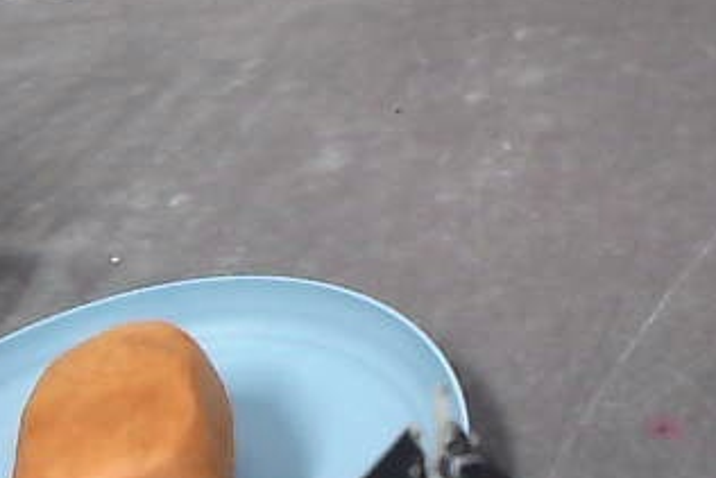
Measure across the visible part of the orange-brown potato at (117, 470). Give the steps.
Physical size ≈ 5.3 cm
Edges: (14, 470), (232, 470)
Apparent size = 232 - 14 = 218 px
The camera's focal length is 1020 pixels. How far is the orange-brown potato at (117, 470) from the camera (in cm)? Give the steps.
Distance from the camera = focal length · physical size / apparent size = 1020 · 5.3 / 218 = 24.8 cm
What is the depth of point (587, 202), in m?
0.419
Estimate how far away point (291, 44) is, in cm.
63.5
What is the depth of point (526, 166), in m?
0.455
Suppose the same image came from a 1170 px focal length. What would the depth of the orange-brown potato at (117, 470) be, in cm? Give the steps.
Distance from the camera = focal length · physical size / apparent size = 1170 · 5.3 / 218 = 28.4 cm
